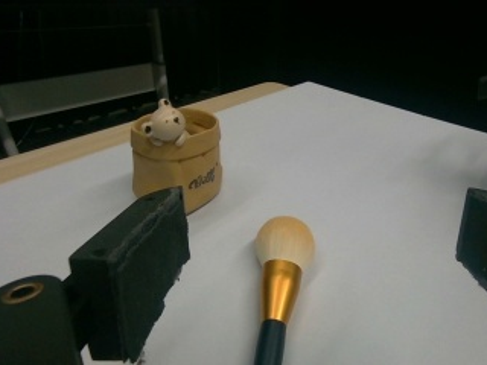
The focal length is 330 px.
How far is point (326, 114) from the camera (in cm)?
55.4
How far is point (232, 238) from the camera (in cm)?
29.2
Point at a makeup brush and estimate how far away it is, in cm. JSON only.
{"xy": [285, 245], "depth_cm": 24.6}
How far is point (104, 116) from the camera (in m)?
2.054
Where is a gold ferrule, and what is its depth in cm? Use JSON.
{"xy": [280, 271], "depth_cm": 23.3}
